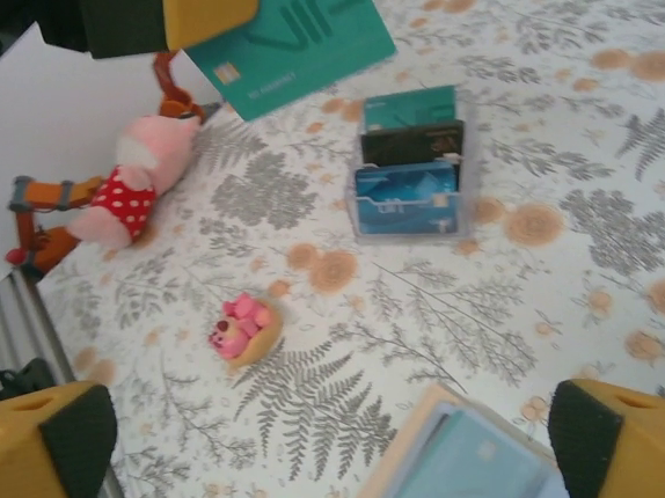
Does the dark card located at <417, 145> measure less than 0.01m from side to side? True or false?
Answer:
false
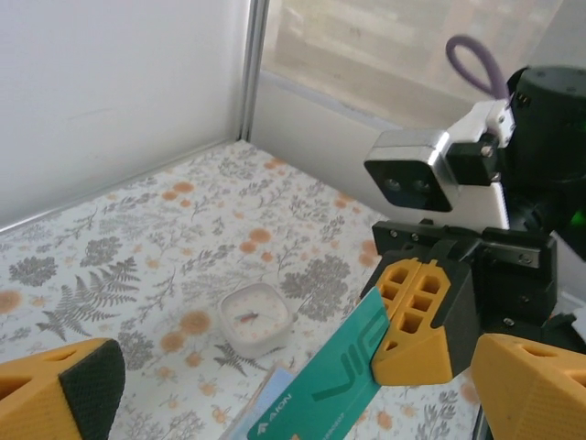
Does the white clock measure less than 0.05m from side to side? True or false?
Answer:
false
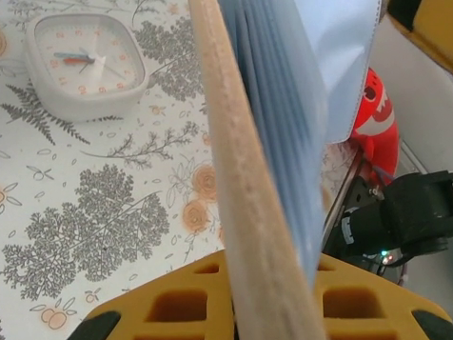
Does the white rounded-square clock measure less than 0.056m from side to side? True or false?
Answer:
false
